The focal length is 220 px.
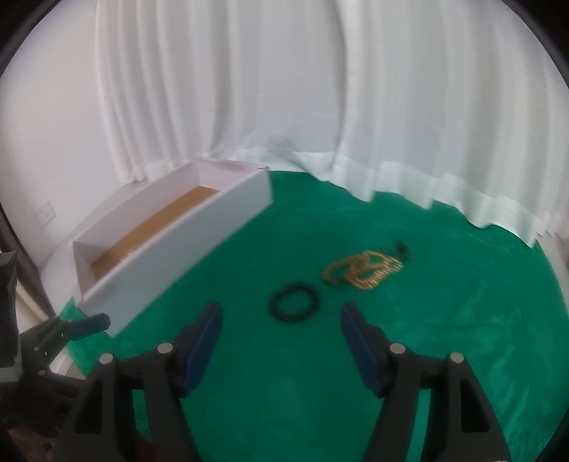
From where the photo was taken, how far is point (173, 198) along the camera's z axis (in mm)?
633

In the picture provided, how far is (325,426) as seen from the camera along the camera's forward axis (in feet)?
0.603

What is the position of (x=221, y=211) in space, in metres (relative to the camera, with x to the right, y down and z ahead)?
(-0.119, -0.068, 0.430)

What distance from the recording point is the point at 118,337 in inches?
11.45

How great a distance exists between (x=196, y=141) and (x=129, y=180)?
0.513m

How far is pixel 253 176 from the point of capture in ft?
1.530

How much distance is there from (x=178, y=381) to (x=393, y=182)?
62.7 centimetres

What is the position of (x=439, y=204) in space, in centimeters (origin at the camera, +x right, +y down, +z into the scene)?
(44.6, -11.3, 48.5)

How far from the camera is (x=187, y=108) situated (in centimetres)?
62.3

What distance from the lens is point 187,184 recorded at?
657mm

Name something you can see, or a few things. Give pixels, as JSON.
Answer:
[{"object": "black bead bracelet", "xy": [293, 302]}]

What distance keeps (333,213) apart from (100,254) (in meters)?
0.649

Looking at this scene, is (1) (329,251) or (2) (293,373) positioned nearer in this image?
(2) (293,373)

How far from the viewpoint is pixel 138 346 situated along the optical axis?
280 mm

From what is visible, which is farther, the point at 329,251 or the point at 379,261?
the point at 329,251

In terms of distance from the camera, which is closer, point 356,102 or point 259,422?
point 259,422

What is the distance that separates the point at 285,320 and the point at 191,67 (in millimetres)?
813

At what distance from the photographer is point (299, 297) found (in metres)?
0.338
